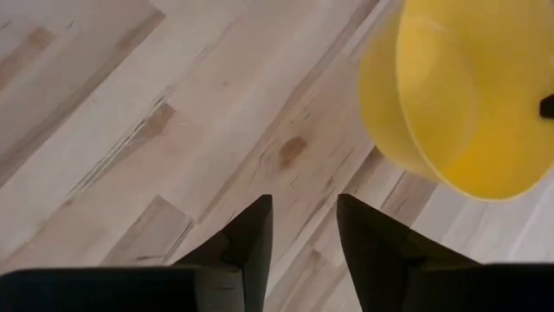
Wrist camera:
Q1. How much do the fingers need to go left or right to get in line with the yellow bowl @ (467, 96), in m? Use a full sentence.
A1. The lateral move that lines the hand up with the yellow bowl @ (467, 96) is 0.104 metres right.

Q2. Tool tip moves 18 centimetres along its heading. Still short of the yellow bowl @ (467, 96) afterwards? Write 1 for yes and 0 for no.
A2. 0

